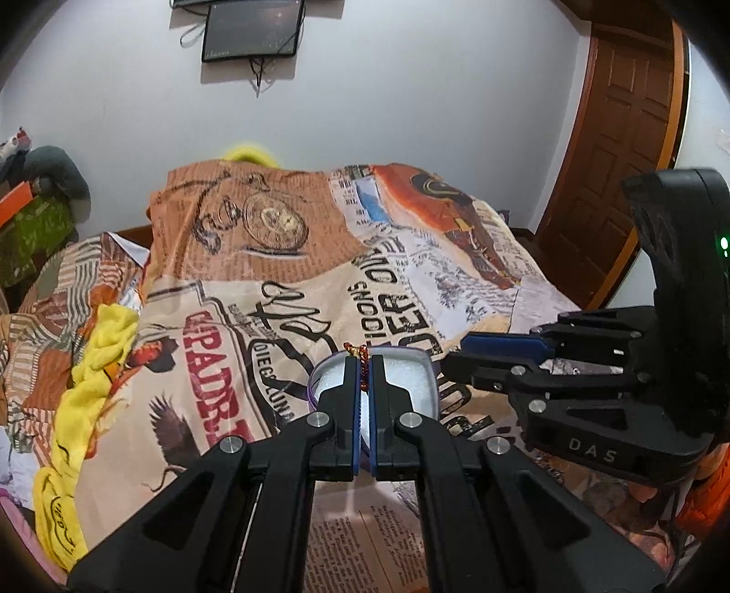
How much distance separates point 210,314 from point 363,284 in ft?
0.694

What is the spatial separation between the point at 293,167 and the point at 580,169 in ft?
6.180

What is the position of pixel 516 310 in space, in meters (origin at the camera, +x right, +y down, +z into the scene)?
(0.191, 0.021, 0.322)

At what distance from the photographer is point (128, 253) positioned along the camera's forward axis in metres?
0.568

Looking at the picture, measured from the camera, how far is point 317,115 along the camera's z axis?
3.509ft

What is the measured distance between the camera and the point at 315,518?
0.142 m

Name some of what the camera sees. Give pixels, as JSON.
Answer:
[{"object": "red braided cord bracelet", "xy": [363, 353]}, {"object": "dark screen", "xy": [251, 27]}, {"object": "yellow cloth", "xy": [95, 373]}, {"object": "wooden door", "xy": [629, 136]}]

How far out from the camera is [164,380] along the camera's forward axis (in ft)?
0.590

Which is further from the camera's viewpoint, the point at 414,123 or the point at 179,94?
the point at 414,123

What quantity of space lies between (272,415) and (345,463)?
0.153 meters

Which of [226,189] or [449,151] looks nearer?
[226,189]

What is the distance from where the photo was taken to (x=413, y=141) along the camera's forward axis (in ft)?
4.244

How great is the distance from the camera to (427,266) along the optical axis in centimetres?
36.0

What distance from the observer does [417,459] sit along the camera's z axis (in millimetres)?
68

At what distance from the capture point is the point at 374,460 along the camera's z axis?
69mm

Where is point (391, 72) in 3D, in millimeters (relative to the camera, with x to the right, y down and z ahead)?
(119, -1038, 1011)

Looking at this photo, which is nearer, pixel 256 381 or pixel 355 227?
pixel 256 381

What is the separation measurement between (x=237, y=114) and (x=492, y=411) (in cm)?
132.6
